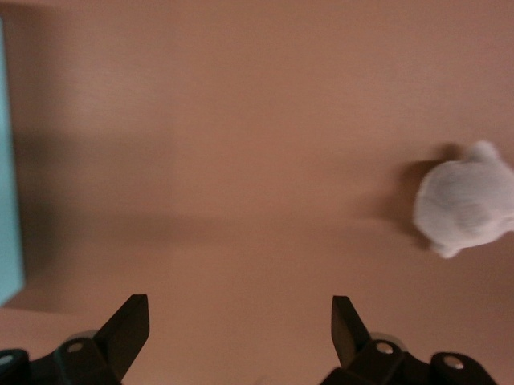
Query: Check the distance from my fingertips to the plush toy. Roughly is fine.
Result: Looks like 22 cm.
Query: What direction, left or right, puts the gripper in line with the blue container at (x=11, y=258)?
Result: Left, no doubt.
Query: How far ahead, along the approach direction, is the blue container from the gripper fingers? Roughly is fine.
Result: Approx. 17 cm.
